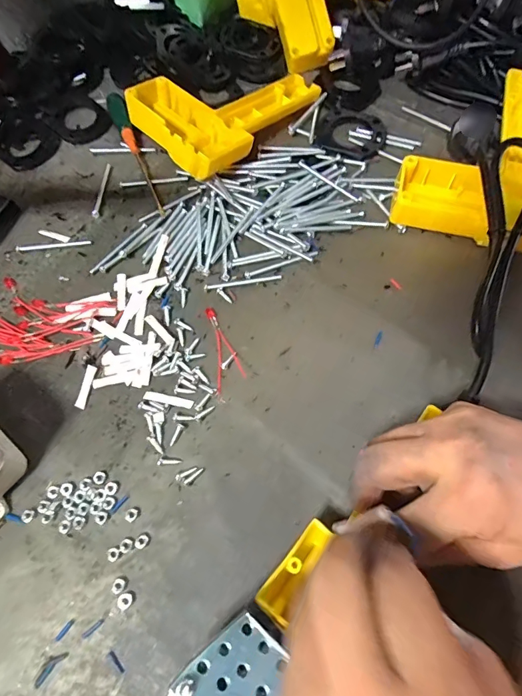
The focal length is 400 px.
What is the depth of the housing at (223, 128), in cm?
34.8
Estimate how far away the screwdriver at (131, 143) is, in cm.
34.2
